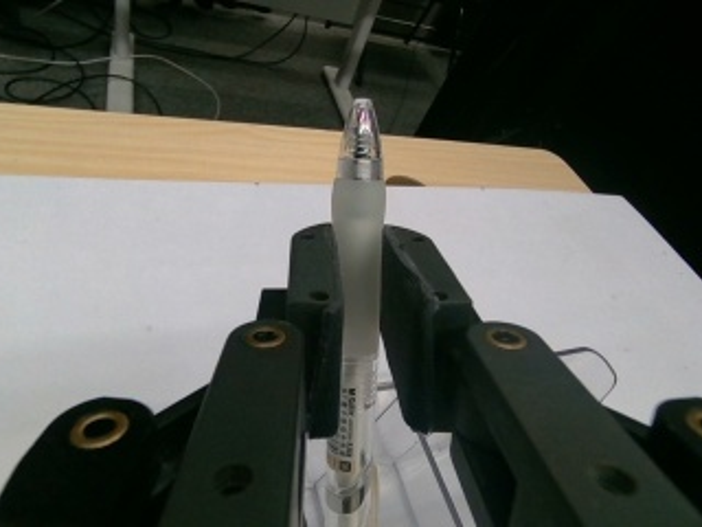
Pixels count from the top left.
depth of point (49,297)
roughly 22.4 cm

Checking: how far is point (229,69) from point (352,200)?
roughly 164.8 cm

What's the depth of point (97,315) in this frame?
roughly 22.7 cm

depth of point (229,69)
roughly 156.7 cm

